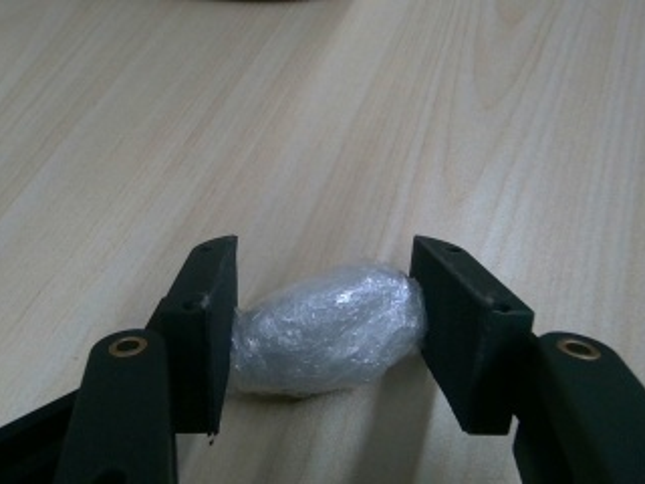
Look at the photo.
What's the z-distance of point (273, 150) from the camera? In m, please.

0.13 m

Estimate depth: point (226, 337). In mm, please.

81 mm

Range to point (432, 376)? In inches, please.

4 in

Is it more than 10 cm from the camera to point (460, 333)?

No

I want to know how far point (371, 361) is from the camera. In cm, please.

8 cm

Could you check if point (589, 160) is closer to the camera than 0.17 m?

Yes

